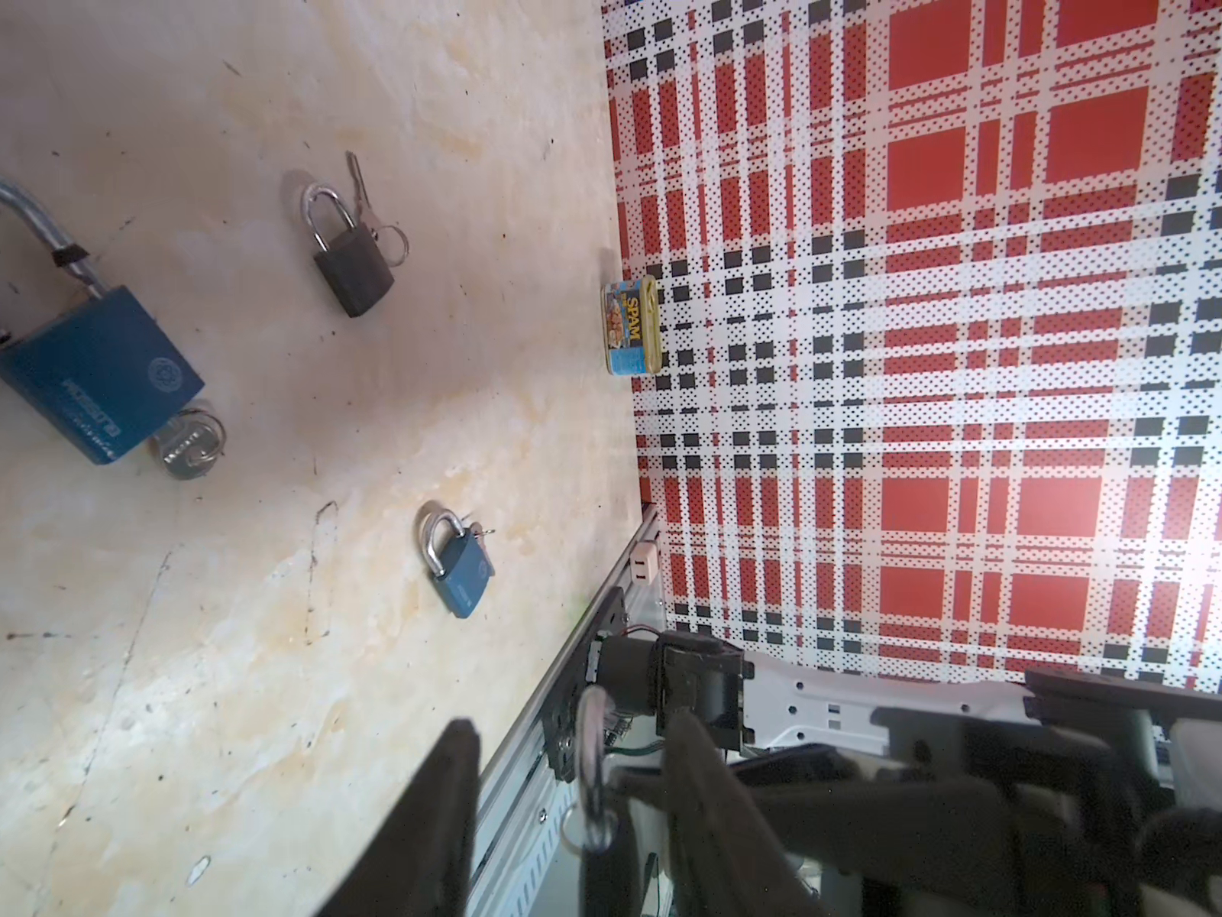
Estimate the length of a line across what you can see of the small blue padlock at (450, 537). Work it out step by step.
Actual size ≈ 6.5 cm
Edge pixels: (435, 501), (478, 604)
Size in pixels = √((478 − 435)² + (604 − 501)²) = 112 px
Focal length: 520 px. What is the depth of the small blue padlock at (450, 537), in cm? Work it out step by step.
Depth = focal length × actual size ÷ size in pixels = 520 × 6.5 ÷ 112 = 30.2 cm
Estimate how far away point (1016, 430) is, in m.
0.59
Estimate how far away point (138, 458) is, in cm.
16.4
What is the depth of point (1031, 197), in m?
0.53
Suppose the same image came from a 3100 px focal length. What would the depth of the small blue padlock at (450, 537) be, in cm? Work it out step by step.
Depth = focal length × actual size ÷ size in pixels = 3100 × 6.5 ÷ 112 = 179.9 cm
